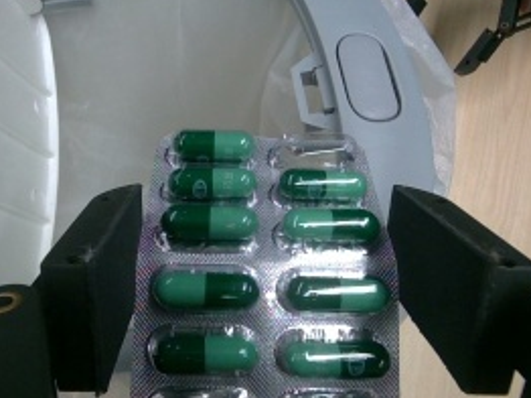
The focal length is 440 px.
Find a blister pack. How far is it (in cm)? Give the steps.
Position in the image: (264, 344)
Edge pixels: (138, 280), (396, 280)
Apparent size = 396 - 138 = 258 px
True size ≈ 4.8 cm
Depth = focal length * true size / apparent size = 440 * 4.8 / 258 = 8.2 cm
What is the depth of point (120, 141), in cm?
26.7
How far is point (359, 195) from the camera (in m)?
0.091
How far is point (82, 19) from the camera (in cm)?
22.4
